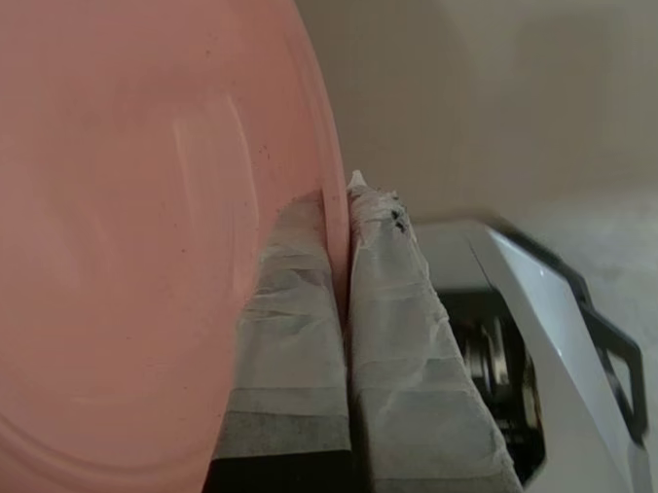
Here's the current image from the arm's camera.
### Let me know the depth of pixel (64,276). In millimeters, please. Leave out the unit.
205

### Need depth of pixel (33,228) from the camera. In millimeters, please. Leave out the unit.
204

### how far away is pixel (13,193) from pixel (114,369)
In millimeters, please. Leave out the unit.
68

